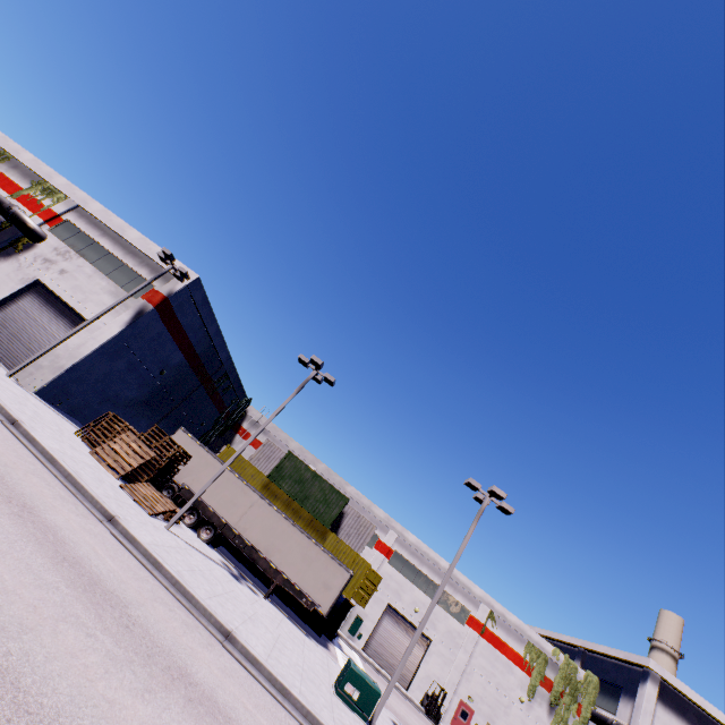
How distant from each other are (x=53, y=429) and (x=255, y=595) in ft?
38.5

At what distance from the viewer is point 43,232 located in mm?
24047

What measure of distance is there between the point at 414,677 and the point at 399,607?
5.35 m

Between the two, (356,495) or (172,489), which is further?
(356,495)

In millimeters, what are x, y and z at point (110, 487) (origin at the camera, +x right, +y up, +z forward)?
(-9762, -4848, 14039)

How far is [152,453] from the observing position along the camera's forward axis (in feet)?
58.0

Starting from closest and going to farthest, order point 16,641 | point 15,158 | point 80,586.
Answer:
point 16,641 → point 80,586 → point 15,158

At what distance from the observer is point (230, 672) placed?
8695 millimetres

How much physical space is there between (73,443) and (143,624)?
11744mm

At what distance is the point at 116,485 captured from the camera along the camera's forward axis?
49.6 ft

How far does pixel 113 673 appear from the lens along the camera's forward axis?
552cm

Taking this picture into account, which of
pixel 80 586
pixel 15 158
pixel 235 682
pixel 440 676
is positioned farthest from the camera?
pixel 440 676

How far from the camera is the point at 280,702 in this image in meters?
9.30

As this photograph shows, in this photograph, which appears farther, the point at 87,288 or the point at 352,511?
the point at 352,511

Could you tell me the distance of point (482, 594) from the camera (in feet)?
118

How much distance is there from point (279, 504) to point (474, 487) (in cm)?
1678

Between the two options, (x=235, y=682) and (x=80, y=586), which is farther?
(x=235, y=682)

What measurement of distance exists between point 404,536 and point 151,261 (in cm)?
3396

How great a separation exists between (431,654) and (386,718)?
21462 millimetres

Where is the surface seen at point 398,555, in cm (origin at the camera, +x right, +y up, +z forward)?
(366, -1983, 3722)

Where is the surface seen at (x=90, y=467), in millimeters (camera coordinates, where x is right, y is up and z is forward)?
(-10810, -4158, 14383)

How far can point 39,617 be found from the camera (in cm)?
532

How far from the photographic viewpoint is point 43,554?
6902mm
